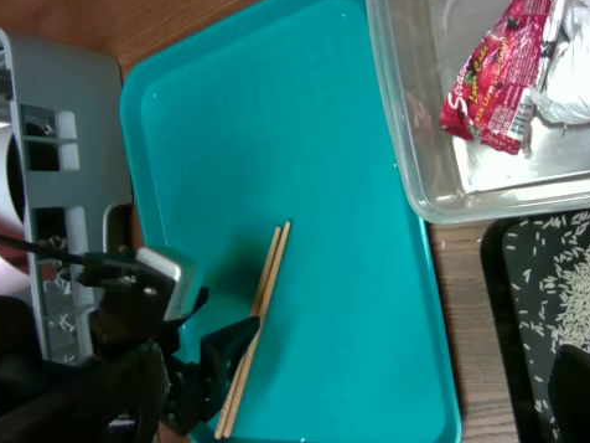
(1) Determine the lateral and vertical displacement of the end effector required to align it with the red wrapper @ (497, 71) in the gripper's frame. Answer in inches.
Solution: Go 3.6 inches right and 1.9 inches up.
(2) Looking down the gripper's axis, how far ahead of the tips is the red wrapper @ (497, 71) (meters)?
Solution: That'd be 0.208 meters.
